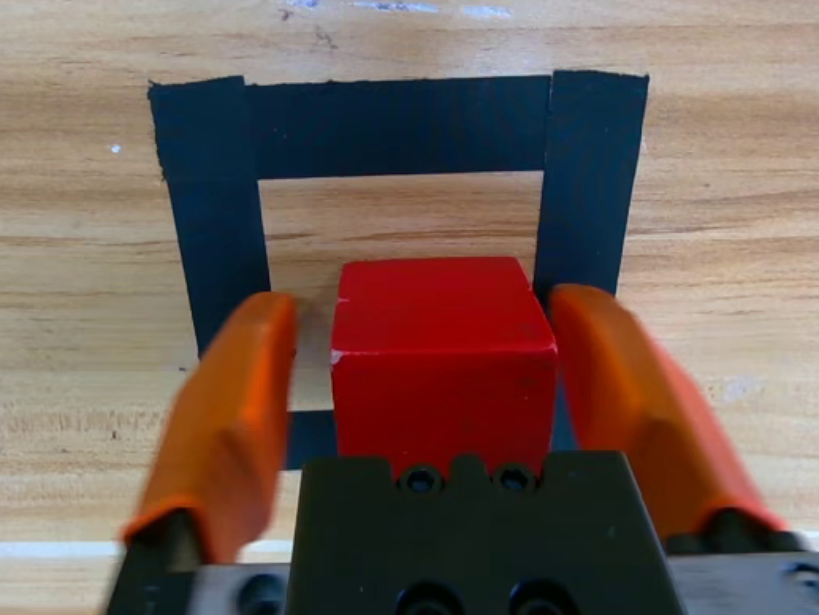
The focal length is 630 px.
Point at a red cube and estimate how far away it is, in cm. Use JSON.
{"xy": [439, 352], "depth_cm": 11.1}
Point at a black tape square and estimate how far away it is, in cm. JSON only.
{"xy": [399, 126], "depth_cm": 13.1}
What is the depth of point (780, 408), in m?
0.16
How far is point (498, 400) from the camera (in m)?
0.12
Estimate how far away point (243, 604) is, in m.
0.07
